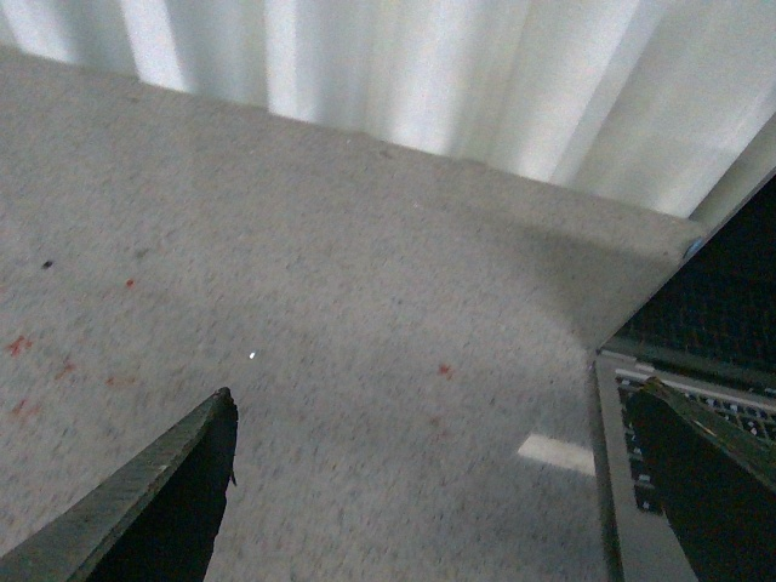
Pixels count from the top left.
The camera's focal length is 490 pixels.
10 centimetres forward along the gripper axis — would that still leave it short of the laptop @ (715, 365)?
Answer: yes
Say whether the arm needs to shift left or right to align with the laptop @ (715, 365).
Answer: right
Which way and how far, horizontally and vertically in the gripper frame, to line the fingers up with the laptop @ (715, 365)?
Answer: 23.3 centimetres right, 15.0 centimetres down
